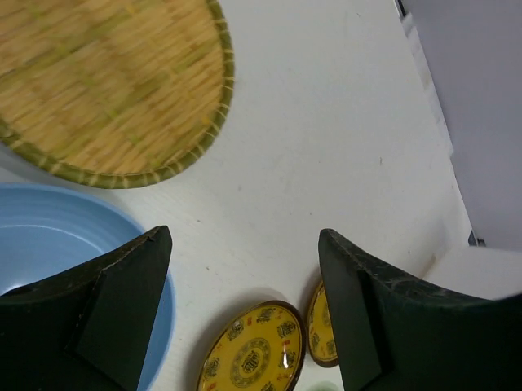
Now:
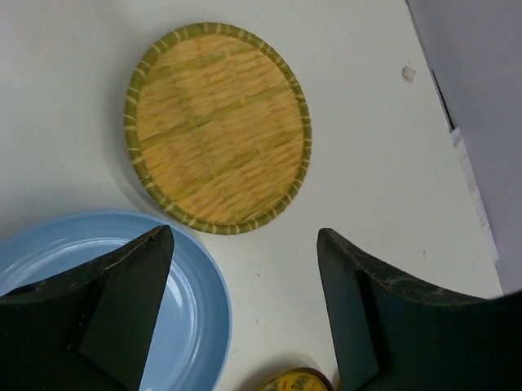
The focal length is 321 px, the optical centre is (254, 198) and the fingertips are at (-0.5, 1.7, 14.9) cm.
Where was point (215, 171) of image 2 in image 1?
[113, 110]
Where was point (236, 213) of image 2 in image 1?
[151, 157]
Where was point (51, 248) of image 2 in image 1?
out of view
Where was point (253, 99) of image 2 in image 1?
[143, 4]
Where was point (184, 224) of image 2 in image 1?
[83, 184]
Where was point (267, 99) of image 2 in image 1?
[164, 2]
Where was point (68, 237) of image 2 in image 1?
out of view
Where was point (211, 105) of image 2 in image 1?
[83, 19]
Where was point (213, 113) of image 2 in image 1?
[89, 31]
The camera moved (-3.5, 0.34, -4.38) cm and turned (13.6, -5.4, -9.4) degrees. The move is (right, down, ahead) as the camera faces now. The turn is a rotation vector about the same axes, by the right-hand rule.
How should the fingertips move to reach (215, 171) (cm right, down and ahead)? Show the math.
Match in image 1: (113, 110)
Lens distortion: small
Corrected for the turn = (113, 110) rotated by (-13.6, 5.4, 9.4) degrees = (162, 172)
Parallax in x = 162 - 215 = -53 px
Pixels from centre = 162 - 254 = -92 px
Depth = (focal length * move right - pixels from centre * move ahead) / parallax = (321 * (-3.5) - (-92) * (-4.38)) / (-53) = (-1123.5 - 402.96) / (-53) = -1526.46 / (-53) = 28.8 cm
Right of the camera = (x - centre x) * depth / focal length = (215 - 254) * 28.8 / 321 = -3.5 cm
Down from the camera = (y - centre y) * depth / focal length = (171 - 198) * 28.8 / 321 = -2.4 cm
From the fingertips = (right, down, depth) - fingertips = (-3.5, -2.4, 28.8) - (-0.5, 1.7, 14.9) = (-3.0, -4.1, 13.9) cm
Between the fingers? no
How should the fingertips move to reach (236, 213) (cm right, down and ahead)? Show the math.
Match in image 1: (151, 157)
Lens distortion: small
Corrected for the turn = (151, 157) rotated by (-13.6, 5.4, 9.4) degrees = (186, 220)
Parallax in x = 186 - 236 = -50 px
Pixels from centre = 186 - 254 = -68 px
Depth = (focal length * move right - pixels from centre * move ahead) / parallax = (321 * (-3.5) - (-68) * (-4.38)) / (-50) = (-1123.5 - 297.84) / (-50) = -1421.34 / (-50) = 28.4 cm
Right of the camera = (x - centre x) * depth / focal length = (236 - 254) * 28.4 / 321 = -1.6 cm
Down from the camera = (y - centre y) * depth / focal length = (213 - 198) * 28.4 / 321 = 1.3 cm
From the fingertips = (right, down, depth) - fingertips = (-1.6, 1.3, 28.4) - (-0.5, 1.7, 14.9) = (-1.1, -0.4, 13.5) cm
Between the fingers? no
